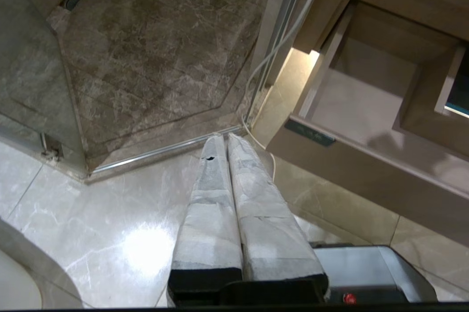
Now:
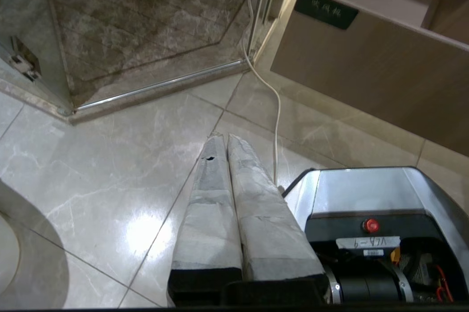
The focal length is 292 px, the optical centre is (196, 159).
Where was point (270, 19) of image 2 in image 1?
[267, 86]
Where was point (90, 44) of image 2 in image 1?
[102, 107]
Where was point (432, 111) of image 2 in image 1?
[401, 201]
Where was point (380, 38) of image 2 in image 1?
[355, 156]
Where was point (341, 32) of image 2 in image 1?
[324, 147]
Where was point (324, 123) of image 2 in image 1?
[313, 183]
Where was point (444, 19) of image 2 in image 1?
[412, 119]
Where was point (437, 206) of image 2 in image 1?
[407, 283]
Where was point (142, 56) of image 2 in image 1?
[150, 119]
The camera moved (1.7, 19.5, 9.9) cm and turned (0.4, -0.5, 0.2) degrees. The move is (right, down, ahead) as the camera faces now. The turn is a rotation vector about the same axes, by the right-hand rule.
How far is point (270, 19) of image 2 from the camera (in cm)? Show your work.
Match in image 1: (267, 86)
Lens distortion: small
Corrected for the turn = (267, 86) rotated by (-0.4, 0.5, -0.2) degrees = (269, 88)
Shift in y = 88 - 19 = 69 px
Pixels from centre = 88 - 159 = -71 px
Depth = (focal length * move down - pixels from centre * move ahead) / shift = (292 * 19.5 - (-71) * 9.9) / 69 = (5694 - (-702.9)) / 69 = 6396.9 / 69 = 92.7 cm
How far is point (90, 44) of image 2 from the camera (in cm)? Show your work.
Match in image 1: (102, 107)
Lens distortion: small
Corrected for the turn = (102, 107) rotated by (-0.4, 0.5, -0.2) degrees = (105, 110)
Shift in y = 110 - 44 = 66 px
Pixels from centre = 110 - 159 = -49 px
Depth = (focal length * move down - pixels from centre * move ahead) / shift = (292 * 19.5 - (-49) * 9.9) / 66 = (5694 - (-485.1)) / 66 = 6179.1 / 66 = 93.6 cm
